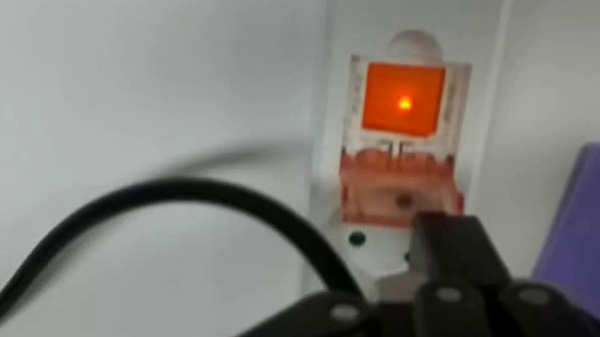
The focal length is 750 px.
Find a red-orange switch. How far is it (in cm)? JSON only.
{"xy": [404, 86], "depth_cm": 20.6}
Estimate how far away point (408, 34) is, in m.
0.200
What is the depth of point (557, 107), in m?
0.251
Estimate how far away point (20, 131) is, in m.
0.252
